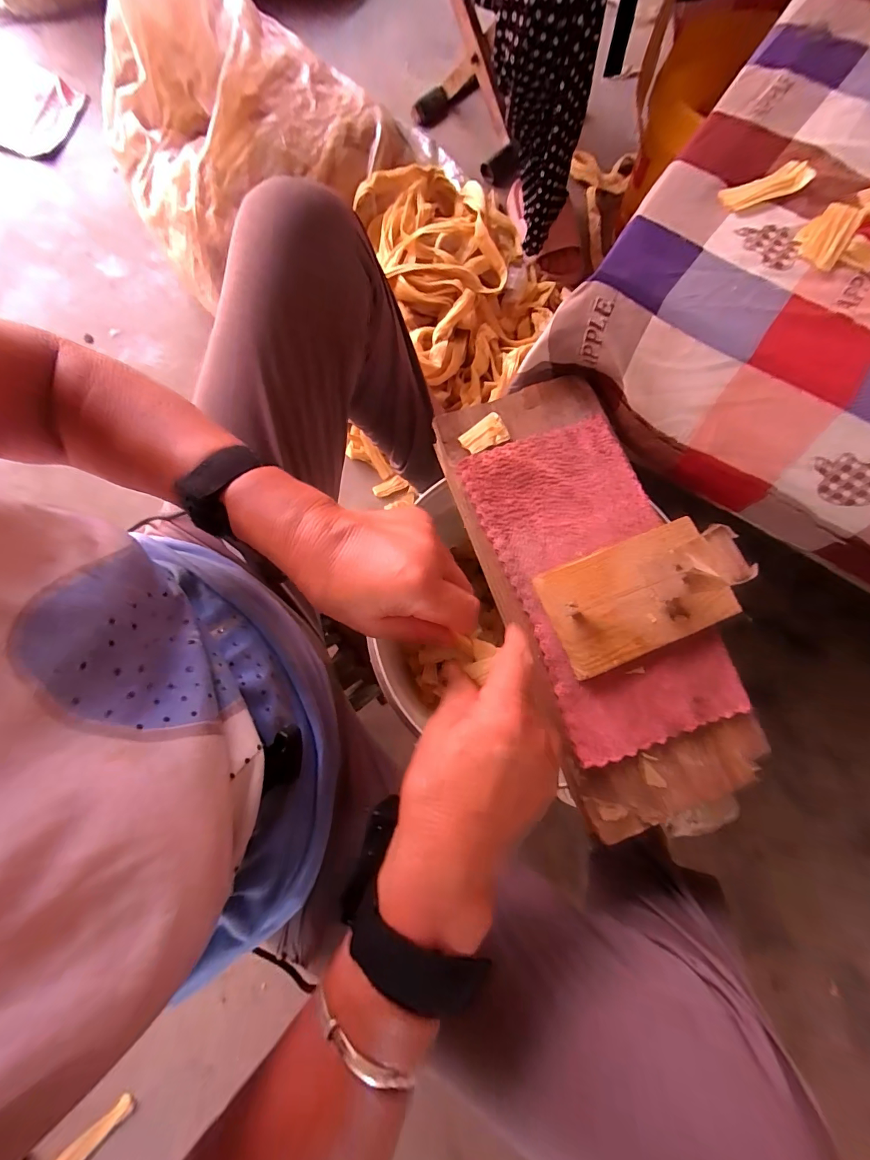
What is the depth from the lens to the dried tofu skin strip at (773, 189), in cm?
34.3
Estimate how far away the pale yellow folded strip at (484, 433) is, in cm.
39.8
